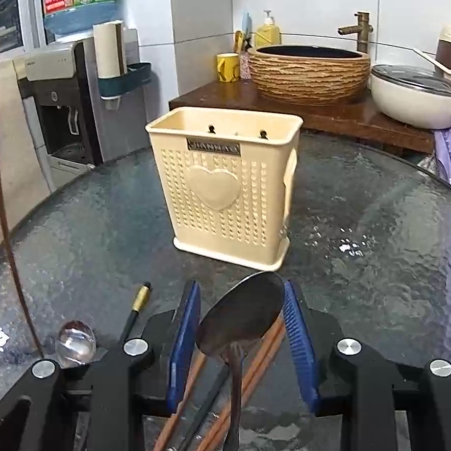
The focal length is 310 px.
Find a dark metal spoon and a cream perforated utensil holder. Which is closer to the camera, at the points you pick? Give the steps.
Dark metal spoon: pixel (247, 310), depth ≈ 12.0 cm
Cream perforated utensil holder: pixel (227, 166), depth ≈ 28.3 cm
Compare the depths: 12.0 < 28.3
Closer: dark metal spoon
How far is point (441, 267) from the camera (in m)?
0.327
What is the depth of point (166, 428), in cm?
19.5
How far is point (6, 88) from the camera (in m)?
0.833
